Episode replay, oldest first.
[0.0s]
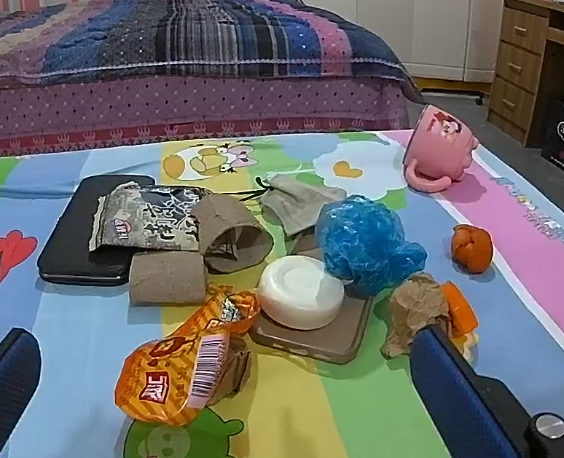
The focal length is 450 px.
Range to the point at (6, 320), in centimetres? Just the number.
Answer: 28.3
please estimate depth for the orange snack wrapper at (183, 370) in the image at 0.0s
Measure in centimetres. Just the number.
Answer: 21.3
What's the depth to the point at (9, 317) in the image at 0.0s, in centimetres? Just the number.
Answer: 28.4
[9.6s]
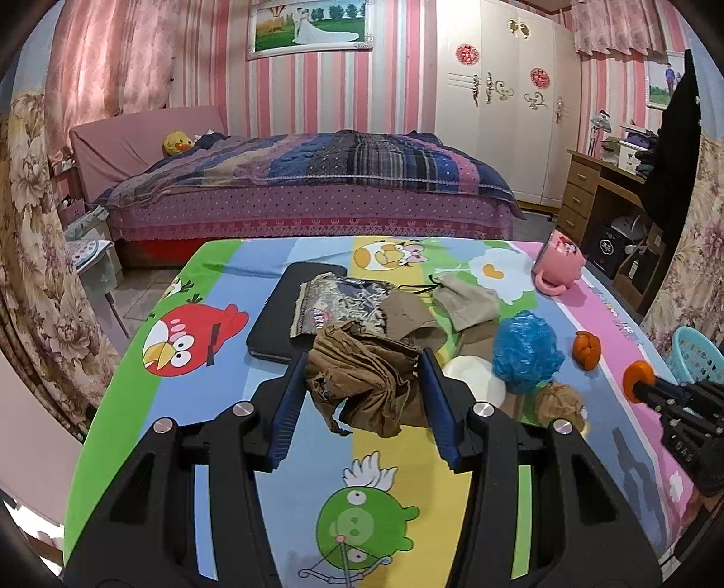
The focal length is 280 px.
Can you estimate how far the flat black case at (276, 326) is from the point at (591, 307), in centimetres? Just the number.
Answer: 42.3
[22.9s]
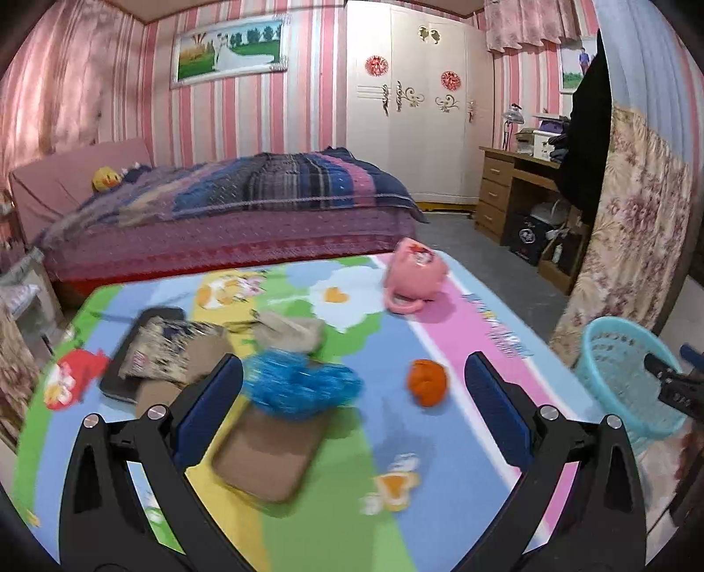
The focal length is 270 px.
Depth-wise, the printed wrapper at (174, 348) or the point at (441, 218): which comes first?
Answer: printed wrapper at (174, 348)
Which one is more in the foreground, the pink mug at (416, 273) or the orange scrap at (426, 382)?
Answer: orange scrap
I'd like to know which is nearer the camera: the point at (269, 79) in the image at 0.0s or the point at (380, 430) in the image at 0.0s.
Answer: point at (380, 430) in the image at 0.0s
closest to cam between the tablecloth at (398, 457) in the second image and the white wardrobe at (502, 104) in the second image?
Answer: tablecloth
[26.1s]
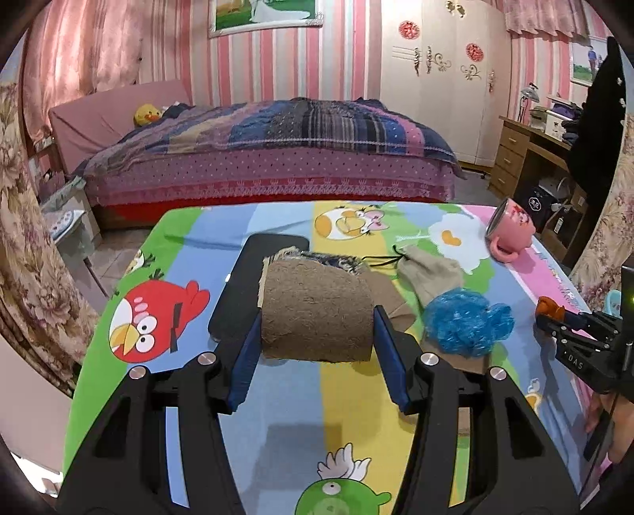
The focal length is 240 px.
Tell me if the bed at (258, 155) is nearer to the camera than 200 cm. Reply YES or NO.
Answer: YES
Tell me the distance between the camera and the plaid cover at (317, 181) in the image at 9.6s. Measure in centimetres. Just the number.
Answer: 100.0
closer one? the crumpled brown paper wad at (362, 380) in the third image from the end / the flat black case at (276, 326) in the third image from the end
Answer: crumpled brown paper wad
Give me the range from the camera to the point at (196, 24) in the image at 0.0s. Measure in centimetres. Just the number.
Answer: 114.5
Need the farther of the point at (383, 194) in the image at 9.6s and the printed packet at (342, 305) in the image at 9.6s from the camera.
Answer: point at (383, 194) in the image at 9.6s
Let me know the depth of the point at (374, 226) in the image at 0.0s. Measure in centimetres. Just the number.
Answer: 29.5
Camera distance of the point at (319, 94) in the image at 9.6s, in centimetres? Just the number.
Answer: 234.4
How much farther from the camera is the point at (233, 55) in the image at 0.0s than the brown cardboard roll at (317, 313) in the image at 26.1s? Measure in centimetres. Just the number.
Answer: 98.8
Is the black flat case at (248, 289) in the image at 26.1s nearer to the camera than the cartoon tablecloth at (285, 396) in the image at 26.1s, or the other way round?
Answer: cartoon tablecloth
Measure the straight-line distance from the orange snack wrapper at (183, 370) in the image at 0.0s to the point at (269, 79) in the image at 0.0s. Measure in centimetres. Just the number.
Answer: 102.8
